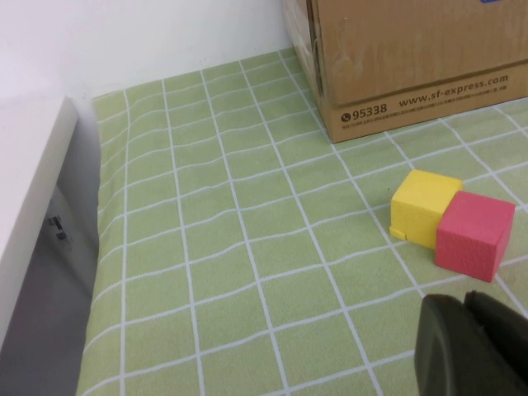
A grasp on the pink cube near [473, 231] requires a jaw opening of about 4 centimeters.
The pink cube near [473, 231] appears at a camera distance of 30 centimeters.
